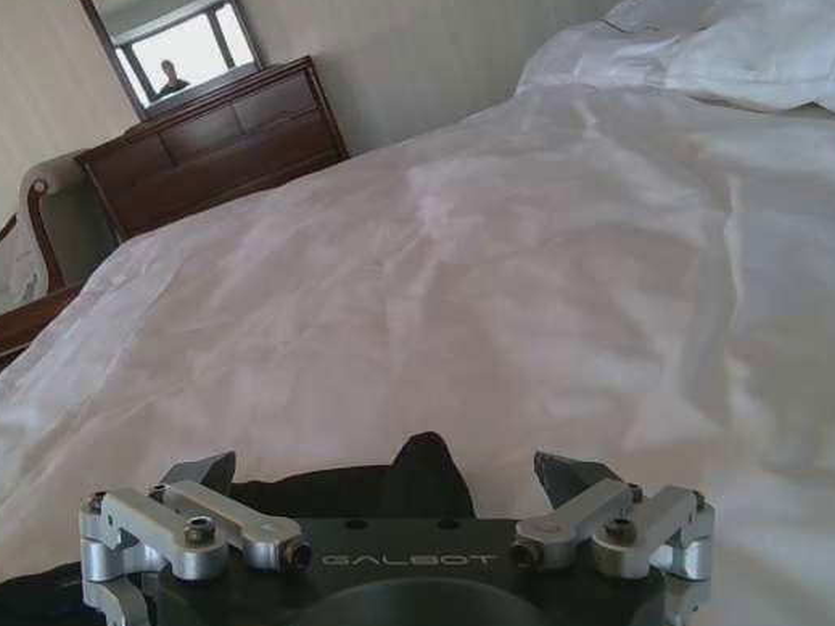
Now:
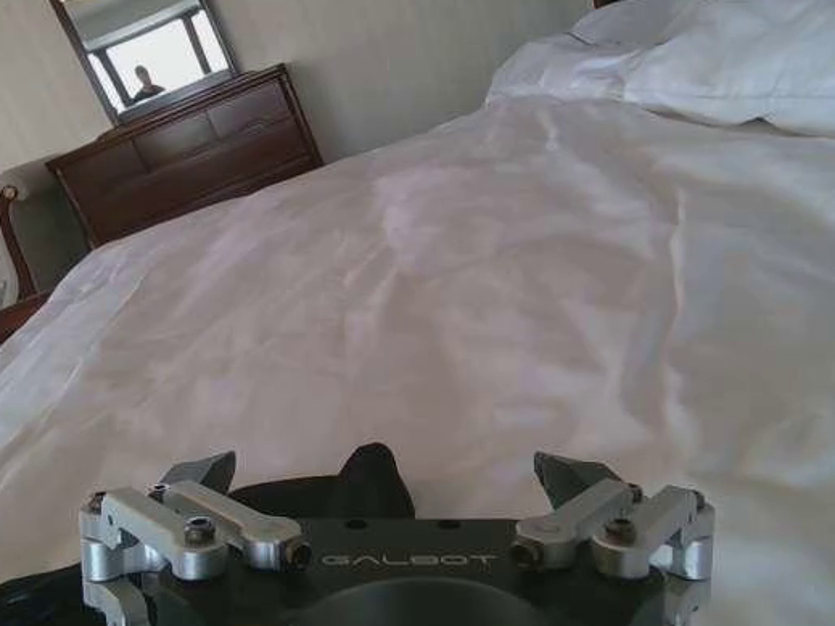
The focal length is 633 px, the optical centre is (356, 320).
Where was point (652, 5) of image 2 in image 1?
out of view
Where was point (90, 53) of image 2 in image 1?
[117, 48]
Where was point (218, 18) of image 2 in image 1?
[243, 12]
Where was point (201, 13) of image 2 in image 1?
[227, 7]
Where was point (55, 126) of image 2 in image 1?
[83, 120]
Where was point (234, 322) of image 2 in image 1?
[271, 312]
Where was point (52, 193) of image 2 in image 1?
[80, 188]
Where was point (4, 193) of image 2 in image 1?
[34, 188]
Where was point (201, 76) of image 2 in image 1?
[226, 70]
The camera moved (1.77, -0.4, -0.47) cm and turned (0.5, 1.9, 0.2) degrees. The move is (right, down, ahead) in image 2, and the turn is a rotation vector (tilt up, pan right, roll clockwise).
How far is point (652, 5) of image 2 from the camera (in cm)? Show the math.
In image 1: out of view, so can't triangulate
Depth ~ 131.5 cm
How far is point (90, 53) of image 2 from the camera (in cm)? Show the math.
In image 1: (117, 48)
Lens distortion: small
Corrected for the turn = (117, 48) rotated by (-0.5, -1.9, -0.2) degrees = (93, 52)
Parallax in x = 93 - 90 = 3 px, too small to triangulate
Depth ~ 306.4 cm
